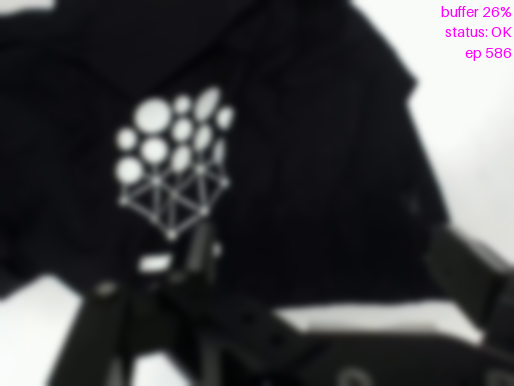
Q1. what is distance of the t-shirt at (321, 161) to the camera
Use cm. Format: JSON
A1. {"estimate_cm": 29.3}

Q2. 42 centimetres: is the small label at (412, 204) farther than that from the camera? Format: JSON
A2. {"estimate": false}

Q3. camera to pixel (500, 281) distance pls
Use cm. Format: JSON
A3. {"estimate_cm": 12.4}

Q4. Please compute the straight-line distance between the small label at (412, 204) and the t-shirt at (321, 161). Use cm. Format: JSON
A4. {"estimate_cm": 7.2}

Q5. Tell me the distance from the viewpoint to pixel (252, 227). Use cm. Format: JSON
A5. {"estimate_cm": 29.3}

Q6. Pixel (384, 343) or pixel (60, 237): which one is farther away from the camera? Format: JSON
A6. {"estimate": "pixel (60, 237)"}

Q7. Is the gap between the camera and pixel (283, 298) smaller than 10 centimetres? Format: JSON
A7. {"estimate": false}

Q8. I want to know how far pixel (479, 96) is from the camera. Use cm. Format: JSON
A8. {"estimate_cm": 28.8}

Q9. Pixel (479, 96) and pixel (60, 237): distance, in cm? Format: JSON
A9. {"estimate_cm": 32.5}

